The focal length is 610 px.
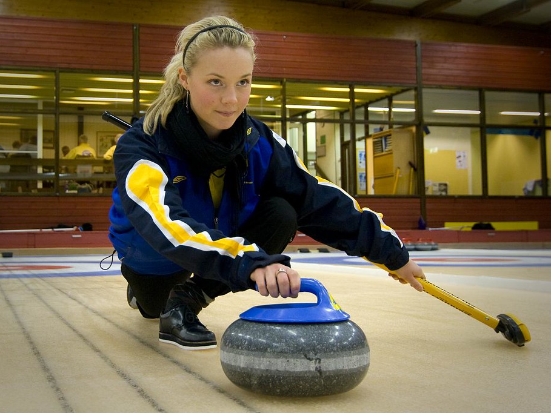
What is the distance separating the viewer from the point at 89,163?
34.3ft

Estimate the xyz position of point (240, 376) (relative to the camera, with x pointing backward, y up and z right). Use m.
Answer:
(-1.01, -0.28, -0.06)

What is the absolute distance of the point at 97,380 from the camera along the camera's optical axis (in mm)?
1153

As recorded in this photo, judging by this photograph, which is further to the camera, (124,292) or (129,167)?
(124,292)

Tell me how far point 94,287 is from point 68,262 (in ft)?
10.1

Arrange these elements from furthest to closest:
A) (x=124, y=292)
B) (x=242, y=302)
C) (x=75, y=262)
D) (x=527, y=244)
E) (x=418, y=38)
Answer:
(x=418, y=38)
(x=527, y=244)
(x=75, y=262)
(x=124, y=292)
(x=242, y=302)

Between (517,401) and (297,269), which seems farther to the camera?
(297,269)

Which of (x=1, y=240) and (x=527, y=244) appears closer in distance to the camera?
(x=1, y=240)

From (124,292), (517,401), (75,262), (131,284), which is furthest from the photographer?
(75,262)

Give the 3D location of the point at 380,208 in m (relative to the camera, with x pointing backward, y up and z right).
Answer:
(-11.79, -0.04, 2.04)

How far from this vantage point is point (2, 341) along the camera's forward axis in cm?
159

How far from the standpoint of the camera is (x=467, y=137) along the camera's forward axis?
13238 mm

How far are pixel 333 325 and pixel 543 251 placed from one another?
7930mm

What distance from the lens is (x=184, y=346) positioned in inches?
57.9

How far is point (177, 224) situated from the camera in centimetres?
119

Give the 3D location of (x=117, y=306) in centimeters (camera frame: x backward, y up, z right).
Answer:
(-234, -39, -61)

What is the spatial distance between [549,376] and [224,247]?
67cm

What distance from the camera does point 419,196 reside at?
12162mm

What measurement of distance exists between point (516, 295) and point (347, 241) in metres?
1.39

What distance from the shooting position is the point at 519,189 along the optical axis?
13.4 meters

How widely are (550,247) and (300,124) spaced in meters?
5.00

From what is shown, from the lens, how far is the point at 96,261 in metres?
6.25

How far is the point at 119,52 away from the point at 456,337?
33.3ft
